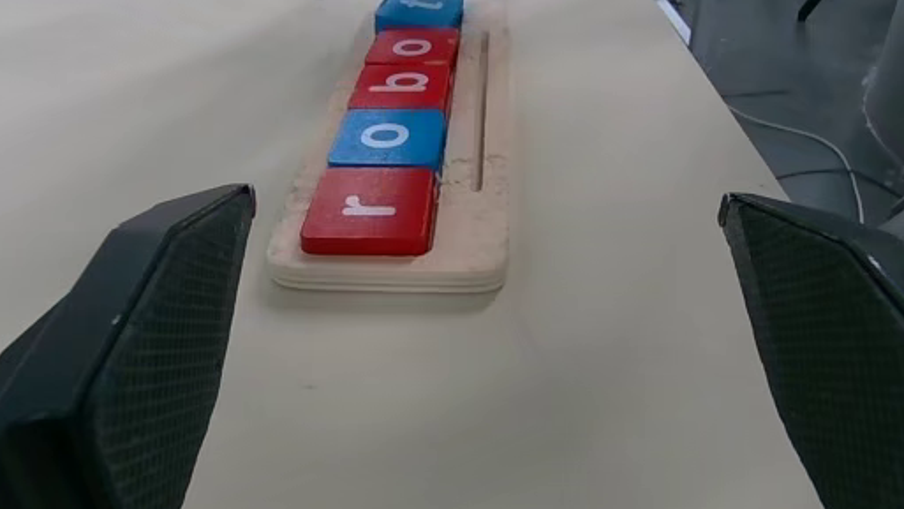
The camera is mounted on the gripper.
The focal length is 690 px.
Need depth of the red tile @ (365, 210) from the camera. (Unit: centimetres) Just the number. 17.7
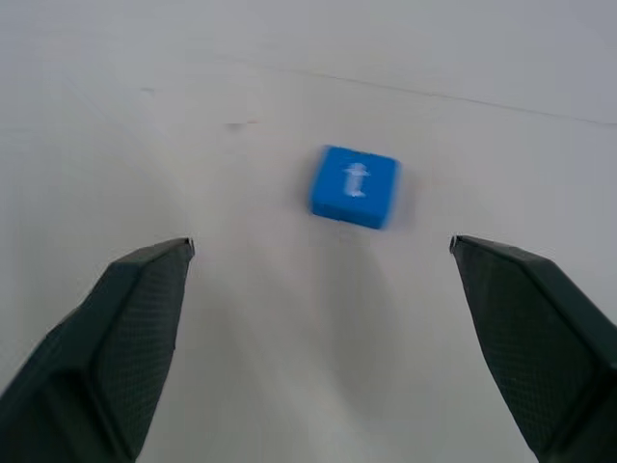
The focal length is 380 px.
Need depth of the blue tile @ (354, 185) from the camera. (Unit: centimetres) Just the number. 15.0
